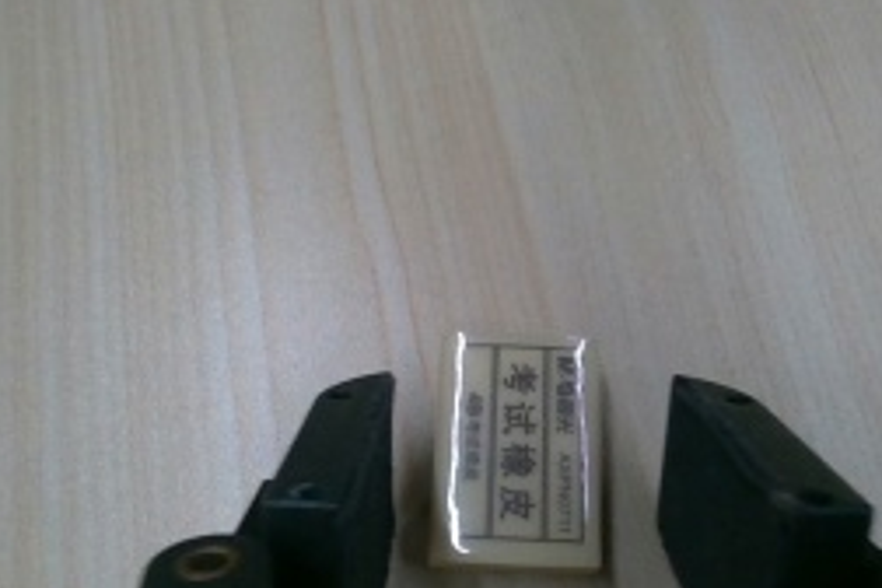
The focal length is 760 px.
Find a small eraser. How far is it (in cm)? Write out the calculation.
Pixel: (519, 386)
Edges: (515, 570), (522, 339)
Apparent span = sqrt((522 - 515)^2 + (570 - 339)^2) = 231 px
Physical span: about 3.2 cm
Depth = focal length * physical span / apparent span = 760 * 3.2 / 231 = 10.5 cm
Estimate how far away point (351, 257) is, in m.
0.127
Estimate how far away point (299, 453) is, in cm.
7.5
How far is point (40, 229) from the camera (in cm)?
13.1
